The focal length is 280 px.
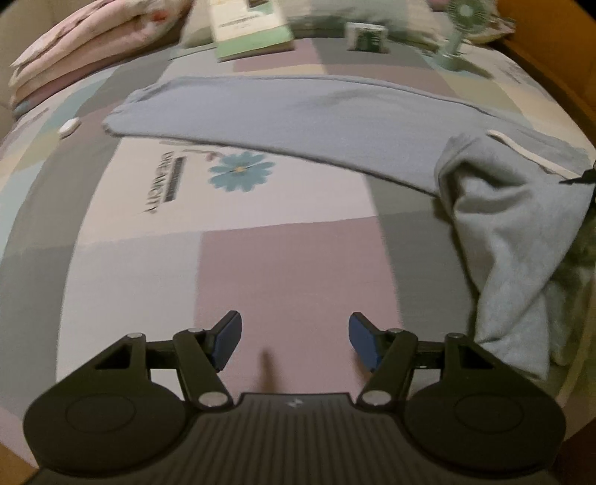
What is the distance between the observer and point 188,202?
0.961ft

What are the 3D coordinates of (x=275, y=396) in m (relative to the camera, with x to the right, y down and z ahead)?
(-0.005, 0.036, 0.062)

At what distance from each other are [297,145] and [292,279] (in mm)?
177

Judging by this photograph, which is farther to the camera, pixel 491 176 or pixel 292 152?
pixel 292 152

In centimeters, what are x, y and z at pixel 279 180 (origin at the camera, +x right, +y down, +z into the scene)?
(-1.7, -7.8, 30.0)

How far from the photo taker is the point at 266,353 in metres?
0.210

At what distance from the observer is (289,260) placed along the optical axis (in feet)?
0.820

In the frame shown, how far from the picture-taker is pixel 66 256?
0.265 meters

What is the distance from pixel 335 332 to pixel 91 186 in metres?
0.379

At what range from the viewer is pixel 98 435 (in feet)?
0.128

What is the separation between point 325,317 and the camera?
0.221 metres

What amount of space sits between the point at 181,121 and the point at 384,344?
41.6cm

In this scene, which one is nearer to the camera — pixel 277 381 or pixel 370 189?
pixel 277 381

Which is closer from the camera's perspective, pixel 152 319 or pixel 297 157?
pixel 152 319

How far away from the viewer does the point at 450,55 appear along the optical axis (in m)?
0.424

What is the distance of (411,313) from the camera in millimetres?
216

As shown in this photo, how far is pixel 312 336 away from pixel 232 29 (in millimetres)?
639

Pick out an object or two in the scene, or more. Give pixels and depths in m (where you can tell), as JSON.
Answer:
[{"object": "green desk fan", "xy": [460, 33]}, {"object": "patchwork bed sheet", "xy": [291, 269], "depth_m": 0.246}, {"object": "small dark box", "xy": [367, 37], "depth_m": 0.439}, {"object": "folded pink quilt", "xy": [82, 44]}]
